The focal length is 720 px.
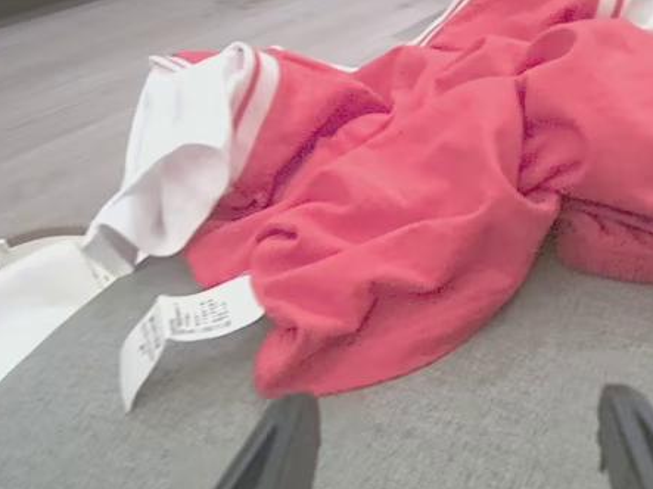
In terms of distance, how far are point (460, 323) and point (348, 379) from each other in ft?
0.142

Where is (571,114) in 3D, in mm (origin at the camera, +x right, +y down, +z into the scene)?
(85, -46, 250)

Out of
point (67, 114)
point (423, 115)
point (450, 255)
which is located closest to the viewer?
point (450, 255)

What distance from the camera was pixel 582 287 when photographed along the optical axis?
0.271 metres

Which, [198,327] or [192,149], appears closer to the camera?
[198,327]

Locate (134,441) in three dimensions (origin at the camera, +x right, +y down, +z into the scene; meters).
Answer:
(-0.063, 0.065, 0.245)

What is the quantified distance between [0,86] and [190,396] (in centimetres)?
158.1

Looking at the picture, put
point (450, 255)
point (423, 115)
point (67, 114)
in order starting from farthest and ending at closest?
1. point (67, 114)
2. point (423, 115)
3. point (450, 255)

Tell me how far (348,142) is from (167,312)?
0.137 meters

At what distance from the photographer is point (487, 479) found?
0.208 metres

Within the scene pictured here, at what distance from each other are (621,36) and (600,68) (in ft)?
0.157

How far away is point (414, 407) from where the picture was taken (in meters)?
0.234

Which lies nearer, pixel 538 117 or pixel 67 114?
pixel 538 117

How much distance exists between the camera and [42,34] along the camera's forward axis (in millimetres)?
1963

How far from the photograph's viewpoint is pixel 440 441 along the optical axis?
222 millimetres

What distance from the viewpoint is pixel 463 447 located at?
21.8 cm

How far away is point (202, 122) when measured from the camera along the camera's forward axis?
30.3 centimetres

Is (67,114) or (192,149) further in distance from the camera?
(67,114)

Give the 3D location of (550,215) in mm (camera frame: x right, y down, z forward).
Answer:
(79, -11, 249)

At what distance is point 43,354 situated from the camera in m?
0.297

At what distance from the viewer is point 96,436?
9.92 inches
